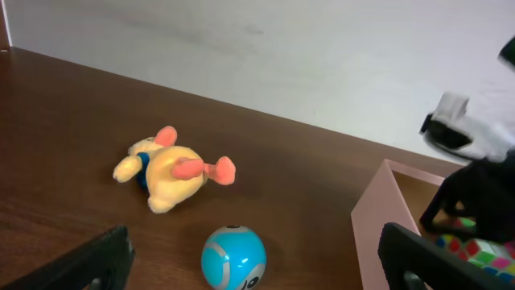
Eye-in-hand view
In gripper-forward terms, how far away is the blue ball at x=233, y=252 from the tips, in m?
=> 0.084 m
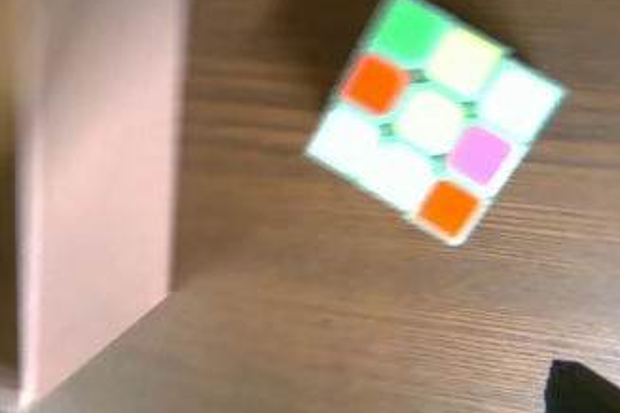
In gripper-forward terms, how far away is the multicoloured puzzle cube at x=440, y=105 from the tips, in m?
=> 0.105 m
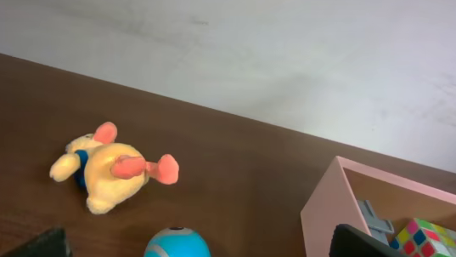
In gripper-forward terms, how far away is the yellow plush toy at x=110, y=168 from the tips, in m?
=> 0.147 m
